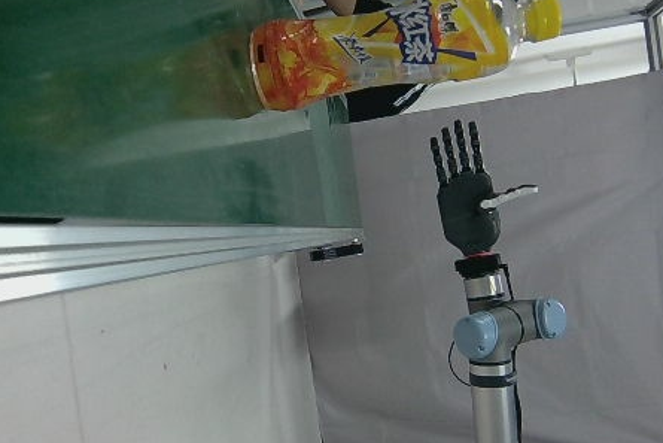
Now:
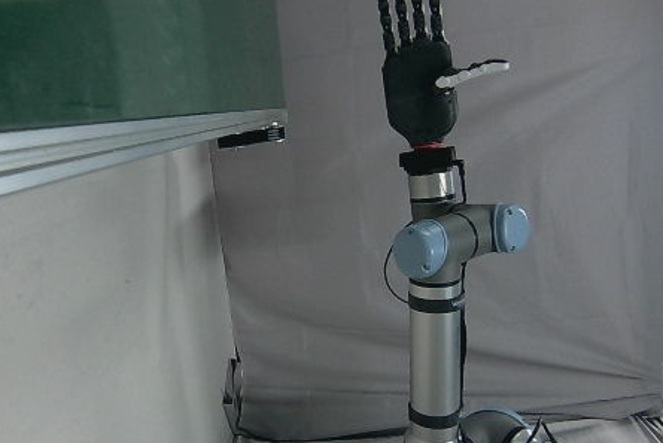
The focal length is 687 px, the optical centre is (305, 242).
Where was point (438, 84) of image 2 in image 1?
[482, 205]
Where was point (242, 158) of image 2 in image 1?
[324, 272]
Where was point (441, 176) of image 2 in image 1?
[491, 279]
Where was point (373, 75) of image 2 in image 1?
[430, 200]
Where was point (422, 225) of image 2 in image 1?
[476, 315]
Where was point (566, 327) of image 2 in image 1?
[619, 415]
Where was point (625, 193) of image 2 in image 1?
[659, 292]
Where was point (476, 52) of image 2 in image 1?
[511, 180]
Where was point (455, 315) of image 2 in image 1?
[509, 389]
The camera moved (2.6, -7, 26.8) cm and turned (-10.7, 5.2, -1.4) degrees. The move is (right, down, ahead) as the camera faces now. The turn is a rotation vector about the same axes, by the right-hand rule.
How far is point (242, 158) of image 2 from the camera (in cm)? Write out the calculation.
In image 1: (324, 272)
Lens distortion: small
With the camera's turn undone = (324, 272) rotated by (10.7, -5.2, 1.4) degrees = (262, 143)
Shift in x = 262 - 242 = 20 px
Pixels from centre = 262 - 305 = -43 px
Depth = (focal length * move right - pixels from centre * move ahead) / shift = (687 * 2.6 - (-43) * 26.8) / 20 = (1786.2 - (-1152.4)) / 20 = 2938.6 / 20 = 146.9 cm
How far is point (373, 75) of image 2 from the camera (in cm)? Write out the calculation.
In image 1: (430, 200)
Lens distortion: small
With the camera's turn undone = (430, 200) rotated by (10.7, -5.2, 1.4) degrees = (372, 72)
Shift in y = 72 - 75 = -3 px, too small to triangulate
Depth by eye: about 138.9 cm
